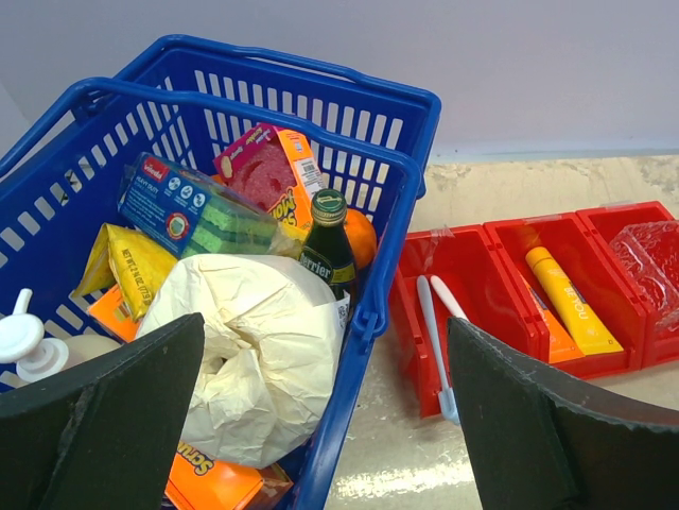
Give the depth of point [648, 143] relative to the camera. Answer: About 0.692 meters.
Say the depth of point [476, 174]. Answer: About 0.628 meters.
For my depth test, please say which of point [290, 305] and point [428, 70] is the farther object. Answer: Point [428, 70].
